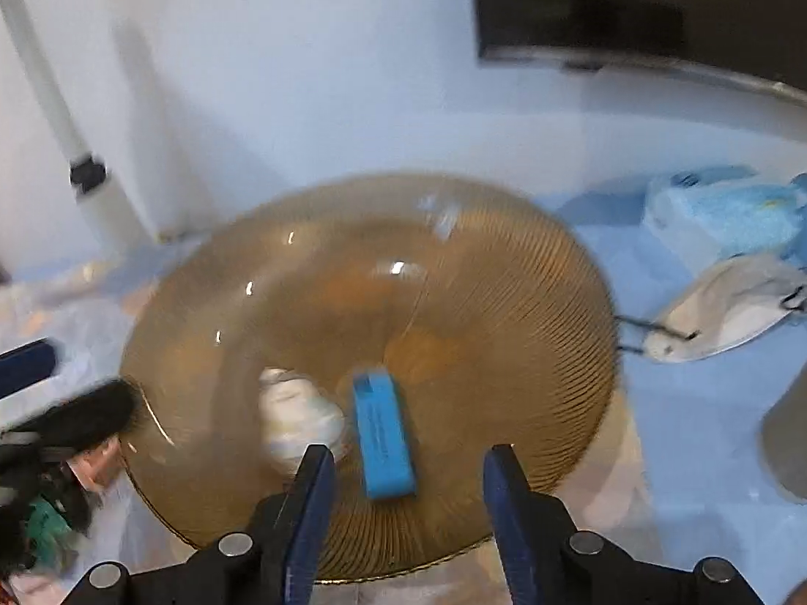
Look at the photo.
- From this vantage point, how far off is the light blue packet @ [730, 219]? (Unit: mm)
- about 287 mm
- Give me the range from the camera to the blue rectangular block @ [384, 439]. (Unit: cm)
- about 23.7 cm
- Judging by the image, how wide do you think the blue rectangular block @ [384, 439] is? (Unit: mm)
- about 27 mm
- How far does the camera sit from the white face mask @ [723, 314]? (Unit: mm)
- about 261 mm
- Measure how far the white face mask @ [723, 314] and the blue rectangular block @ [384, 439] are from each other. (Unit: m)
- about 0.247 m
